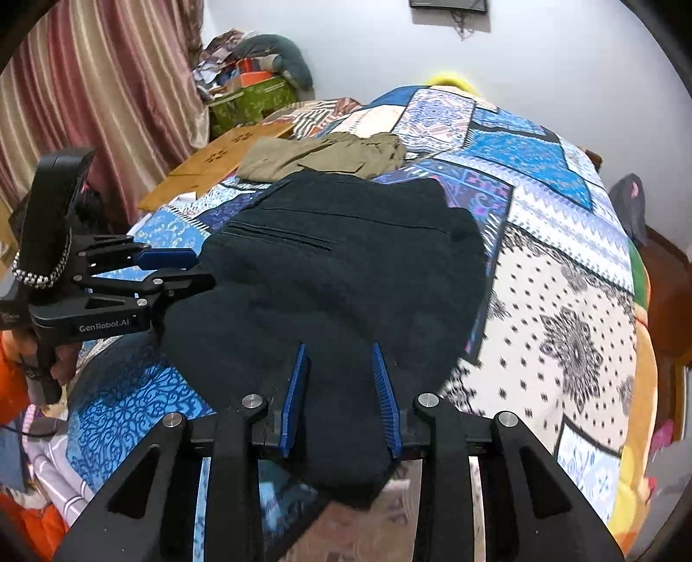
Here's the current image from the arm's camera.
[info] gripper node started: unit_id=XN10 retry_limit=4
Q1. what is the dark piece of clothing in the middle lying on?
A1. a bed with a colourful cover

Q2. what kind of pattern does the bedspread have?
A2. a patchwork of different prints

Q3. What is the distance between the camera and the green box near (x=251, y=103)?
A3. 124.4 centimeters

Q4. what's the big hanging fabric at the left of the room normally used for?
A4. it's normally used to cover a window or doorway for privacy or to block light.

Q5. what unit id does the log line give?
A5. XN10

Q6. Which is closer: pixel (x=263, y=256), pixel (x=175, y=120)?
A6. Pixel (x=263, y=256)

